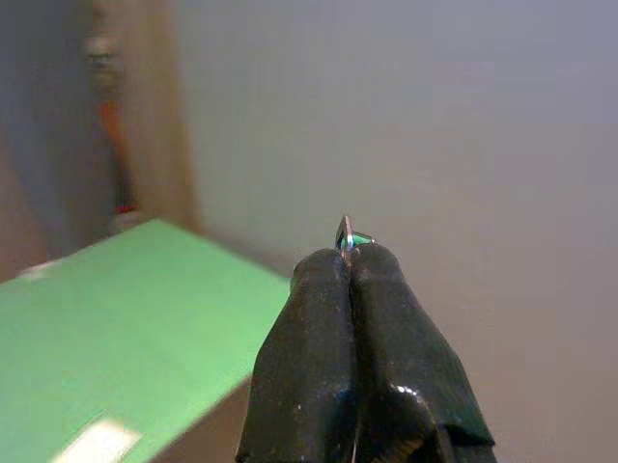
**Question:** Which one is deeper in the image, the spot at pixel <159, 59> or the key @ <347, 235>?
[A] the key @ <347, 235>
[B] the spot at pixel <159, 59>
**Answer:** B

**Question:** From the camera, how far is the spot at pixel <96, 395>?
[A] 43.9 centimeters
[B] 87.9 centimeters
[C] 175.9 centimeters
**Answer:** A

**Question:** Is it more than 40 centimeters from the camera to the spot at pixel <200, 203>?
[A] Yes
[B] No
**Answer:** A

